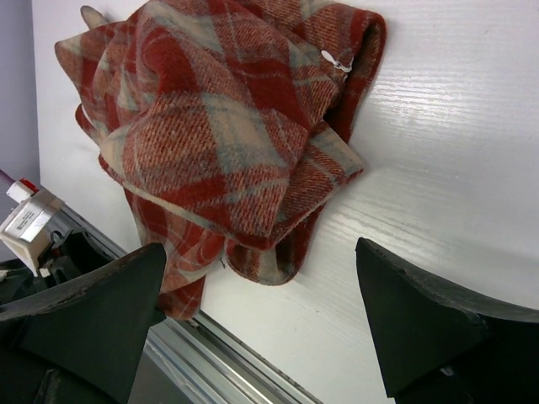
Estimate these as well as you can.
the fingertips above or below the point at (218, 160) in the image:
below
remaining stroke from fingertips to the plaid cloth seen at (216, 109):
5.1 cm
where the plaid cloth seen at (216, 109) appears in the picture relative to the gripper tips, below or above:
above
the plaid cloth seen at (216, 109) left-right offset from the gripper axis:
left by 2.0 cm
